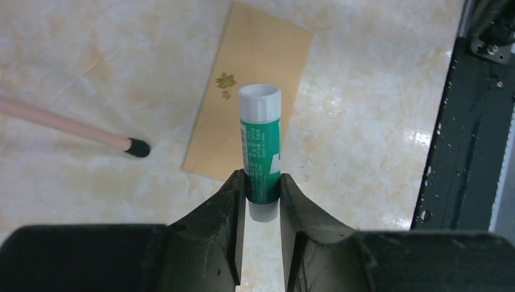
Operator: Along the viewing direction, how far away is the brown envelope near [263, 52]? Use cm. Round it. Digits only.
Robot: 34
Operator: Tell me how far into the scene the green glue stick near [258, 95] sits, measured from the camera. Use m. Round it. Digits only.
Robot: 0.11
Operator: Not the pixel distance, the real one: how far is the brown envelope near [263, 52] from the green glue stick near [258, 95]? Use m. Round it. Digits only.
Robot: 0.24
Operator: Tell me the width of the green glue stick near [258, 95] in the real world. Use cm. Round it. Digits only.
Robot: 2
